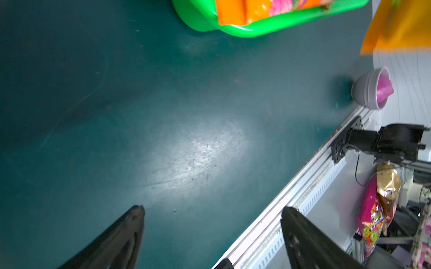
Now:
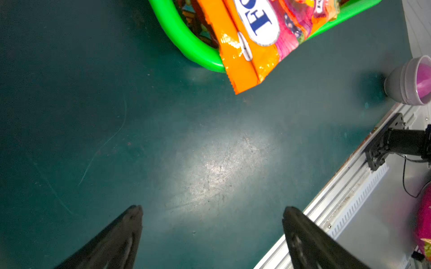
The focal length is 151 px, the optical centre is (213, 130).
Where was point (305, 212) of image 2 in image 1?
[279, 196]
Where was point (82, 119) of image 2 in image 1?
[49, 68]
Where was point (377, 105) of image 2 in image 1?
[344, 107]
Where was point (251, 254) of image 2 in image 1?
[229, 234]
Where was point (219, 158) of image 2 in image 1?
[207, 136]
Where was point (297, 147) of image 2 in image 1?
[279, 135]
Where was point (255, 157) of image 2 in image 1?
[241, 139]
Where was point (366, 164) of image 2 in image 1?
[330, 157]
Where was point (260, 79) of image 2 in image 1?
moved
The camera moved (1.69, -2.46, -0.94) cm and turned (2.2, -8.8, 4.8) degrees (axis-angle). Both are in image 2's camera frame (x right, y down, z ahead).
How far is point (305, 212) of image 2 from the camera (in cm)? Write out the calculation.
Match in image 1: (279, 196)
Lens distortion: small, but non-square pixels can throw off triangulation
Depth by eye ≈ 32.3 cm
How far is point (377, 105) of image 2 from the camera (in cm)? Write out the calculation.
Match in image 1: (344, 107)
Lens distortion: small
Corrected for the turn = (344, 107) rotated by (-2.2, 8.8, -4.8) degrees = (387, 96)
Parallax in x = 387 - 377 = 10 px
Pixels from centre = 387 - 213 = 174 px
Depth = (focal length * move right - pixels from centre * move ahead) / parallax = (151 * 1.69 - 174 * (-0.94)) / 10 = (255.19 - (-163.56)) / 10 = 418.75 / 10 = 41.9 cm
